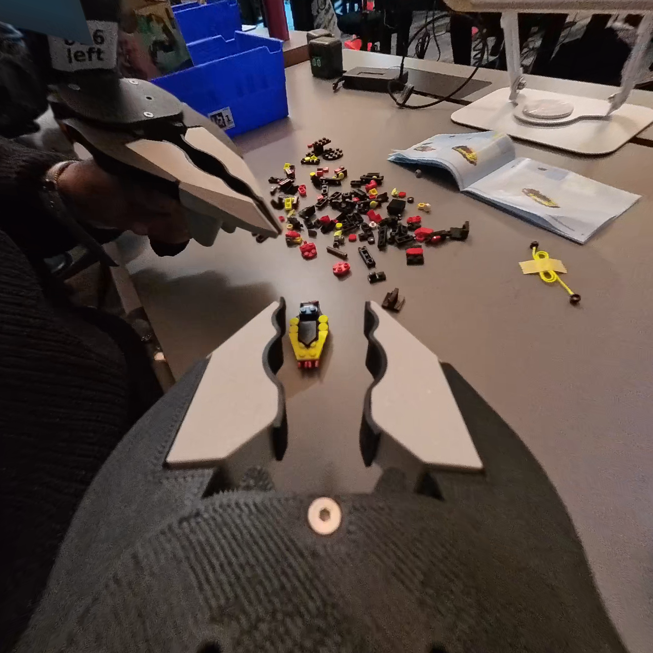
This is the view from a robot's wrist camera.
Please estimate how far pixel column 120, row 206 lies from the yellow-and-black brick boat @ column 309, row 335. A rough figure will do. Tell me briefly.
Just about 18 centimetres.
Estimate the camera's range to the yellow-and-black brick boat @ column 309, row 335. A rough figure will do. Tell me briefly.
21 centimetres or so.
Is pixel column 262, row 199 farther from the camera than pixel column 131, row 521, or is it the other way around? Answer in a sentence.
Pixel column 262, row 199, it's more distant.
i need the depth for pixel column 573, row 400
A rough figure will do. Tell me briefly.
About 18 centimetres from the camera.
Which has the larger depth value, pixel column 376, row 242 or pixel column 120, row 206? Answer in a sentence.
The more distant is pixel column 376, row 242.
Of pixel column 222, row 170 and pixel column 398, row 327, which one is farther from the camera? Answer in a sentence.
The farther one is pixel column 222, row 170.
